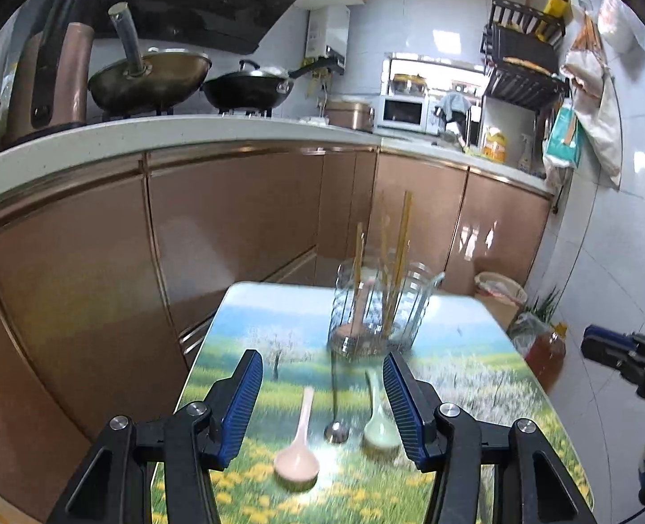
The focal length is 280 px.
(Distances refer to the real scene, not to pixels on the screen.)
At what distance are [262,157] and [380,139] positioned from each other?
2.786 feet

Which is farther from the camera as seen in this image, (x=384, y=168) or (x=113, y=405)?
(x=384, y=168)

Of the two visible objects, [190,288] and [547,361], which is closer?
[190,288]

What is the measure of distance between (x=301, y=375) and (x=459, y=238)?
113.7cm

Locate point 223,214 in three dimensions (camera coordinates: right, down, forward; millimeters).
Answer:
(-182, -89, 483)

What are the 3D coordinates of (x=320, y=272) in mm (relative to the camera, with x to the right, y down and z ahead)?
(-8, 38, 987)

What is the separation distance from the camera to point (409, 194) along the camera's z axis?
0.38 meters

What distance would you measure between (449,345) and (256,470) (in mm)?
379

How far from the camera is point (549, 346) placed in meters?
0.72

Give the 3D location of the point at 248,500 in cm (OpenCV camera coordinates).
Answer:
(-7.6, 23.9, 19.3)

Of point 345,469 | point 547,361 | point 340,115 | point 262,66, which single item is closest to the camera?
point 345,469

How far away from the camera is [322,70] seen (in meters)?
1.46

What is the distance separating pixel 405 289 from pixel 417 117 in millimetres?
1558

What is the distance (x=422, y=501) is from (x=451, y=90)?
81.59 inches

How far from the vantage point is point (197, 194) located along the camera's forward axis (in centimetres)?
41.3

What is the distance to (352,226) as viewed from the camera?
1.18 m

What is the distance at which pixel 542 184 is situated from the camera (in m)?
0.92

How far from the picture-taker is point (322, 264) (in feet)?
3.21

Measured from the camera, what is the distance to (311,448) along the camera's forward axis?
0.861ft

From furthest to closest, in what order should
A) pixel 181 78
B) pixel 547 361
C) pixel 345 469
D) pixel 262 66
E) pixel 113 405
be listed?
pixel 262 66 > pixel 547 361 > pixel 181 78 > pixel 113 405 > pixel 345 469

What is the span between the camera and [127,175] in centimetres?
28.5

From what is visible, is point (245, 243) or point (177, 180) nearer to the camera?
point (177, 180)

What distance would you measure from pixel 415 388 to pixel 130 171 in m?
0.39
